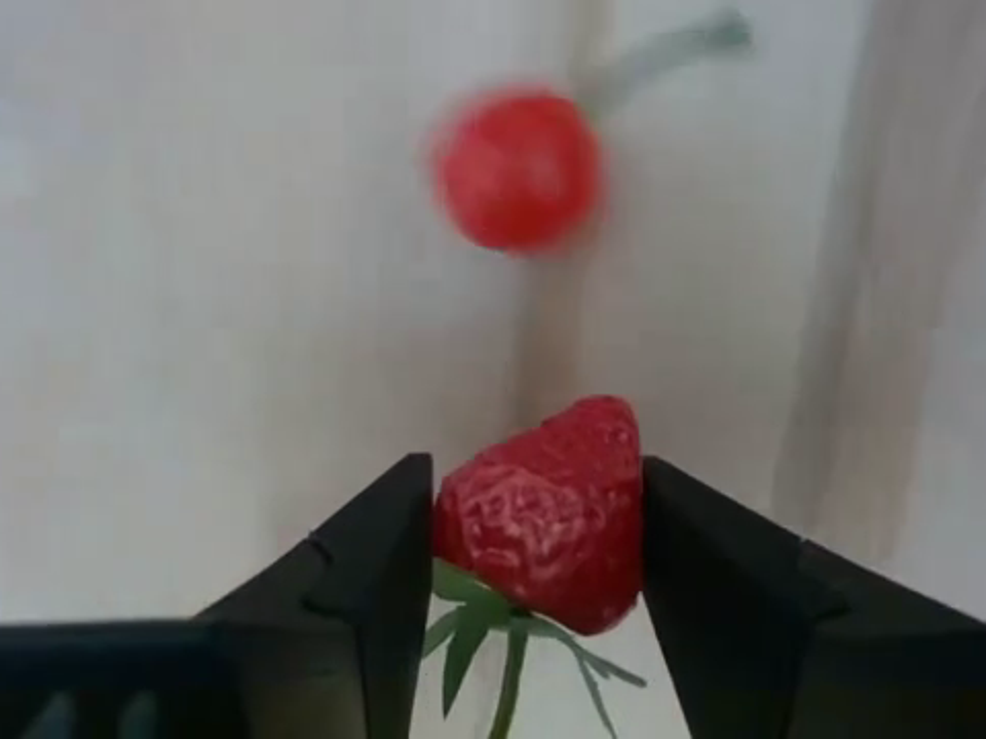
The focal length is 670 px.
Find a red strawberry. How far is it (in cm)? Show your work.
Location: (541, 503)
Edges: (436, 515), (639, 515)
Size in pixels = 639 - 436 = 203 px
True size ≈ 2.8 cm
Distance from the camera = focal length · true size / size in pixels = 670 · 2.8 / 203 = 9.2 cm
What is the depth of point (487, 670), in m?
0.13
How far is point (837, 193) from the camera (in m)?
0.10
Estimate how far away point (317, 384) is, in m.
0.13
